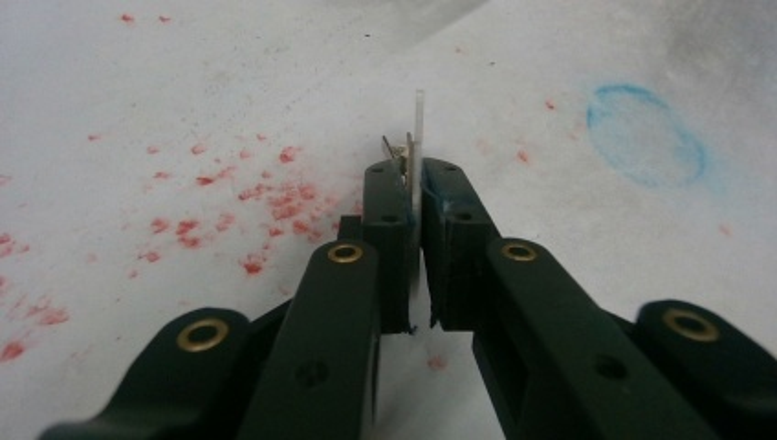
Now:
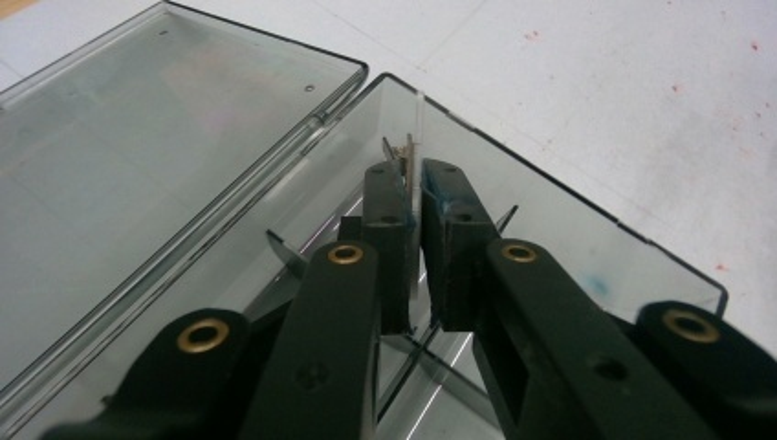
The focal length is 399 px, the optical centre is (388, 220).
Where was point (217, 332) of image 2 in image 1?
on the gripper
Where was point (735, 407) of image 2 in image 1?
on the gripper
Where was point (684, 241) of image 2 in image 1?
out of view
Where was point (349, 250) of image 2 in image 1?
on the gripper
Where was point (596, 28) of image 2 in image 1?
out of view
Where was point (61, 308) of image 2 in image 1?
out of view
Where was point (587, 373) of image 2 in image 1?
on the gripper
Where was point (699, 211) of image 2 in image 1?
out of view
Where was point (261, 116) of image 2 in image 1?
out of view
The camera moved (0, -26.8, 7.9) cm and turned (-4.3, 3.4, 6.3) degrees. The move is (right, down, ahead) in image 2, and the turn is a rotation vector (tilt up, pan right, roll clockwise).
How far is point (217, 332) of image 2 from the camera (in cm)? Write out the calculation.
In image 1: it moves with the camera, so can't triangulate
Depth: about 6.3 cm
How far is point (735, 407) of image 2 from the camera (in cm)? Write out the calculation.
In image 1: it moves with the camera, so can't triangulate
Depth: about 4.9 cm
